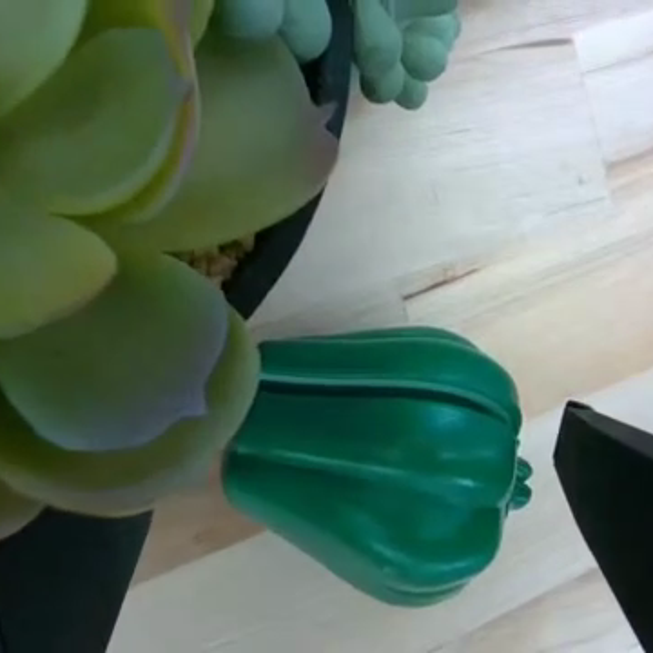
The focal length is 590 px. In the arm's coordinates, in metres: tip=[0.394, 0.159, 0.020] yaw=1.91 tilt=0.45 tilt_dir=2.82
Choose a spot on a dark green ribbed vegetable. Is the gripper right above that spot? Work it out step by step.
Dark green ribbed vegetable: at (378, 461)
Where the gripper would land: (355, 435)
Gap right in the image ≈ -0.001 m
Gap up in the image ≈ -0.003 m
Image right, in the arm's axes = (cos(yaw), sin(yaw)) = (cos(1.91), sin(1.91)) = (-0.333, 0.943)
Image up, in the arm's axes = (-sin(yaw), cos(yaw)) = (-0.943, -0.333)
Move = gap right * image right + gap up * image up = -0.001 * (-0.333, 0.943) + (-0.003) * (-0.943, -0.333) = (0.003, 0.000) m
Target = tip + move = (0.394, 0.159) + (0.003, 0.000) = (0.397, 0.159) m
Distance to move = sqrt(0.003^2 + 0.000^2) = 0.003 m
Lined up (within 0.02 m)? 0.003 < 0.02, so yes
